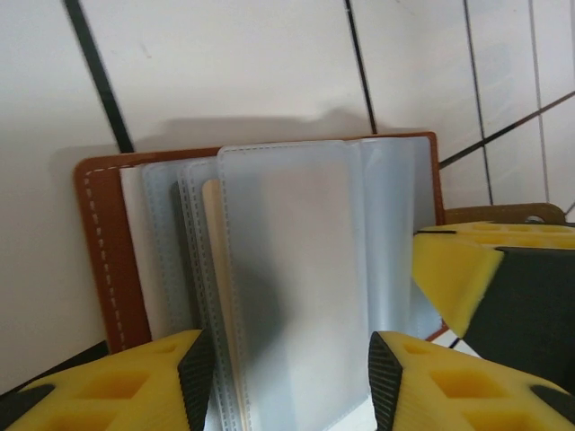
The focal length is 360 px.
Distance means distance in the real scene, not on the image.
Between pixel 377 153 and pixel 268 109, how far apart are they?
0.047 meters

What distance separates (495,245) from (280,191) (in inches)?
3.10

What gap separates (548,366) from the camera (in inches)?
4.53

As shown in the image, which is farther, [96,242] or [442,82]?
[442,82]

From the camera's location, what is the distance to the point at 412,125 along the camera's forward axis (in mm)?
168

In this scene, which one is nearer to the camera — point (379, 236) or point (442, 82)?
point (379, 236)

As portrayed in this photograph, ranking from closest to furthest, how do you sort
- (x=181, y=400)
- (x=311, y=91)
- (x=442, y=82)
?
(x=181, y=400)
(x=311, y=91)
(x=442, y=82)

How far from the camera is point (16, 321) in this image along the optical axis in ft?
0.258

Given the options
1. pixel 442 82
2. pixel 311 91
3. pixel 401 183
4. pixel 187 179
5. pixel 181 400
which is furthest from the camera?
pixel 442 82

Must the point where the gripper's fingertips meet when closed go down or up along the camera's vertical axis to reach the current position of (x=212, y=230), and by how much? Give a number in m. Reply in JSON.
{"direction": "up", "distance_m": 0.031}

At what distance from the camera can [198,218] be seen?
0.308ft

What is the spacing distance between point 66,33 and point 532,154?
0.296 meters

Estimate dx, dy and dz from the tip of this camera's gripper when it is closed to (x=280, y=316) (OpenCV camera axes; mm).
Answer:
(-3, -5, 12)

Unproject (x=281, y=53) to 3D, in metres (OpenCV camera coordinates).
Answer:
(-0.001, -0.056, 0.120)

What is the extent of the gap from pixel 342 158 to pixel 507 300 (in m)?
0.073

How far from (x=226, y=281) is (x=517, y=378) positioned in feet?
0.221

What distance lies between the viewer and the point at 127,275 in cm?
8.8

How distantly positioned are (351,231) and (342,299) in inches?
0.93

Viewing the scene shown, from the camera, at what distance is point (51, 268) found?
0.082 metres

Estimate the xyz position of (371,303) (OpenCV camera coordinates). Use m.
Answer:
(0.033, 0.034, 0.138)

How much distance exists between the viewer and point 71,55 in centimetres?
8.3

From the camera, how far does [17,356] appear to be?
7.9 cm

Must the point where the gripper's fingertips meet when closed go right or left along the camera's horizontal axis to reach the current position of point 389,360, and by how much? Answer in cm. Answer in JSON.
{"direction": "right", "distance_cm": 2.1}

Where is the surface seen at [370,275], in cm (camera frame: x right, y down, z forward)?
(3.3, 2.2, 13.7)

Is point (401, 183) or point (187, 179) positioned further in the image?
point (401, 183)

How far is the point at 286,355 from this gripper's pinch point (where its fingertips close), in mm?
16

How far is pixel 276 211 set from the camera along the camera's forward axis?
0.103 m
